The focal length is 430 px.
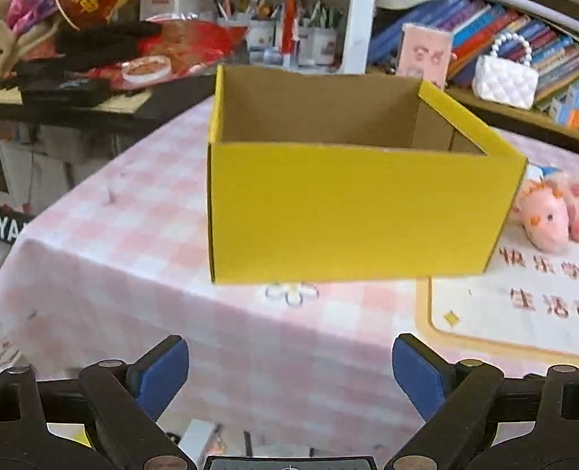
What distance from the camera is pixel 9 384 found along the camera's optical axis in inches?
3.06

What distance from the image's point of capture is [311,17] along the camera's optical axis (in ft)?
2.923

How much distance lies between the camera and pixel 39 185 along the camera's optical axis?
1220 millimetres

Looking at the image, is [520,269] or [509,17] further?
[509,17]

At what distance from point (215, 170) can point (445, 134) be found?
0.265 metres

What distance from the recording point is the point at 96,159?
110.7 cm

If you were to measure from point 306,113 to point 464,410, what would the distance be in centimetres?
42.5

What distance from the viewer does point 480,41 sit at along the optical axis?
717mm

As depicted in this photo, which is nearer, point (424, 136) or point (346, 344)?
point (346, 344)

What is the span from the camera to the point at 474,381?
87mm

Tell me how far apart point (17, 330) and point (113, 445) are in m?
0.440

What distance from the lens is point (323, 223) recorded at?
30.1 centimetres

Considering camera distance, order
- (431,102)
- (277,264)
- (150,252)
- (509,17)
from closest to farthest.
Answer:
(277,264), (150,252), (431,102), (509,17)

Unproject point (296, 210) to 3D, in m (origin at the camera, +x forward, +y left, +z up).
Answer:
(0.291, -0.004, 0.017)

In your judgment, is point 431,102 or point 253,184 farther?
point 431,102

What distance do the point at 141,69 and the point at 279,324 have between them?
0.566m

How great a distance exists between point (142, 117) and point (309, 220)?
1.325 ft

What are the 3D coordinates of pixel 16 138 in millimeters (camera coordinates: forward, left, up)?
(1167, 895, 320)

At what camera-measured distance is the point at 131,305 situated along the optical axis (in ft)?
1.117

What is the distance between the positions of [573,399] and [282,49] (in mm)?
793

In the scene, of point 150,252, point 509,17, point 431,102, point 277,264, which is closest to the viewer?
point 277,264

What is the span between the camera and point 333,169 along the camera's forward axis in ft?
0.902

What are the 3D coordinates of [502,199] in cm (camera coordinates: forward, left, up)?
(30.9, -17.0, 2.9)
